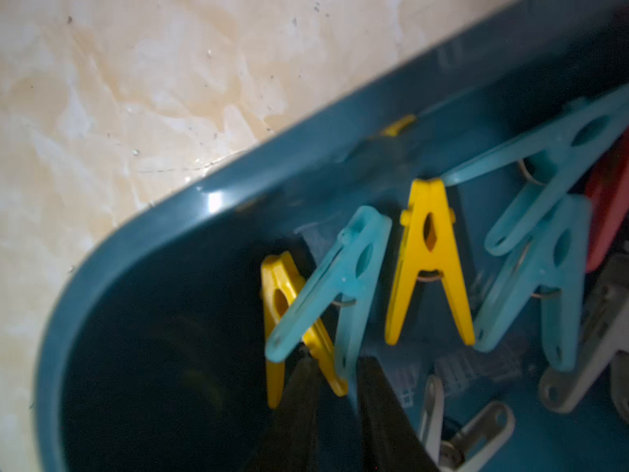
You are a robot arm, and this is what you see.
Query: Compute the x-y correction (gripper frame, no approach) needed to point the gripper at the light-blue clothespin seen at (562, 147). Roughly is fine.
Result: 7 centimeters right, 7 centimeters up.
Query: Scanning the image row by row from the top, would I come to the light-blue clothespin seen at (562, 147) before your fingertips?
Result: Yep.
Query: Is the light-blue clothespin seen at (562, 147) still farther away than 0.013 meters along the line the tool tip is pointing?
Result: Yep.
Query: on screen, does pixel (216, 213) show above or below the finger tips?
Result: Above.
